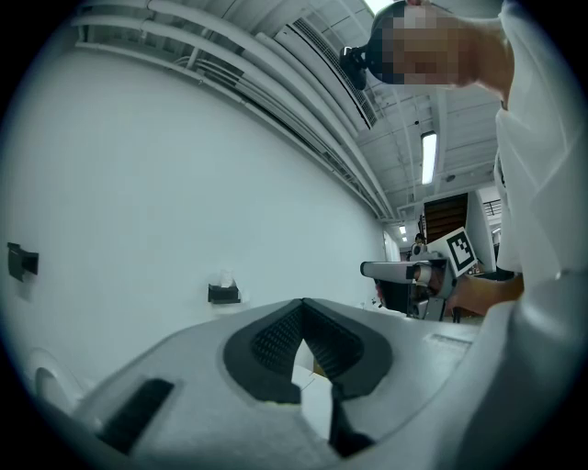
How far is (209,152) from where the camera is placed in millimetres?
745

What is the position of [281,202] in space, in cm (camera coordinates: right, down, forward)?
(-12.1, -27.4, 115.7)

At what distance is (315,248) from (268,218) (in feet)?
1.961

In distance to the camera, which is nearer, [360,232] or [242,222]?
[242,222]

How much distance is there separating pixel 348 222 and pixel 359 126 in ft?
4.489

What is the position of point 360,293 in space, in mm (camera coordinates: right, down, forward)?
(1092, 993, 2114)

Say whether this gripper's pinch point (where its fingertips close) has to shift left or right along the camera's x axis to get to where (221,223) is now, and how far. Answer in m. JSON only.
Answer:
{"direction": "left", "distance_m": 0.450}

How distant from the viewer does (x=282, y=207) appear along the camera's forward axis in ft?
3.798

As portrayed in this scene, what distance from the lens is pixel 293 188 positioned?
1.302 metres

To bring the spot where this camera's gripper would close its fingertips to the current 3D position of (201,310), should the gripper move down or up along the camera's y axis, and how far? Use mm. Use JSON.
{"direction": "down", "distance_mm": 351}

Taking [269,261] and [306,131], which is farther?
[306,131]

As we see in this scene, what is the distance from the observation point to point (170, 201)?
1.868 feet

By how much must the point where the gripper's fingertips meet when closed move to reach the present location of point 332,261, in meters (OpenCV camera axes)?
(0.419, 0.260, 1.473)

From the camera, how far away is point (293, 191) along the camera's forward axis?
1.295 m

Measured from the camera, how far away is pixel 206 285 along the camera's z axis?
64.5 centimetres

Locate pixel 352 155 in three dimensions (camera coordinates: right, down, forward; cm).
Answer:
(82.7, -116.0, 178.9)

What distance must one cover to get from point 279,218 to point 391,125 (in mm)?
1933

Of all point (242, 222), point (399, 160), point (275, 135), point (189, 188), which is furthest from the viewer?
point (399, 160)

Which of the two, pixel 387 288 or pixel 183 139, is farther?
pixel 183 139

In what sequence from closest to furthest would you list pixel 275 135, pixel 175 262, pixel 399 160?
pixel 175 262, pixel 275 135, pixel 399 160

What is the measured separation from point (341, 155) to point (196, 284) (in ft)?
6.248

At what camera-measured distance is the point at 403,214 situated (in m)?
3.400

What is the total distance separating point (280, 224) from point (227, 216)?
432mm

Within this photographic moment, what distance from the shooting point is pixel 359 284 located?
212.0 centimetres

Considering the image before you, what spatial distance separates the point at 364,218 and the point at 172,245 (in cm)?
309.6

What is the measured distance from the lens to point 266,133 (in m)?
1.157

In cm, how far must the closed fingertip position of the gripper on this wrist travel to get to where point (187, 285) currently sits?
75.6
